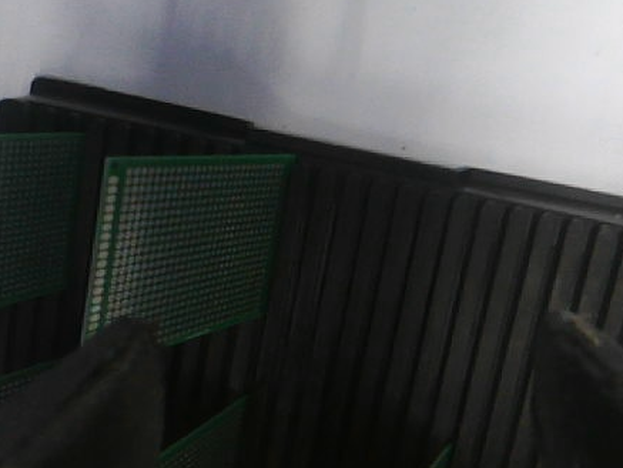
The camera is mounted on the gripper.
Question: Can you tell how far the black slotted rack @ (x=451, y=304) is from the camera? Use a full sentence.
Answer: The black slotted rack @ (x=451, y=304) lies at roughly 24.4cm from the camera.

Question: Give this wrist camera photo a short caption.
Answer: Green perfboards in a black slotted rack

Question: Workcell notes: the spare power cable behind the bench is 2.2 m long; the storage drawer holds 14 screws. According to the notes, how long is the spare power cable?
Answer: The spare power cable is 2.2 m long.

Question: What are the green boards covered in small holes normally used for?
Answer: Prototyping electronic circuits

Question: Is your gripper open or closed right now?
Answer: Open

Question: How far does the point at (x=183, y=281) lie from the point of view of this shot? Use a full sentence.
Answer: Looking through the camera, the point at (x=183, y=281) is about 21.6cm away.

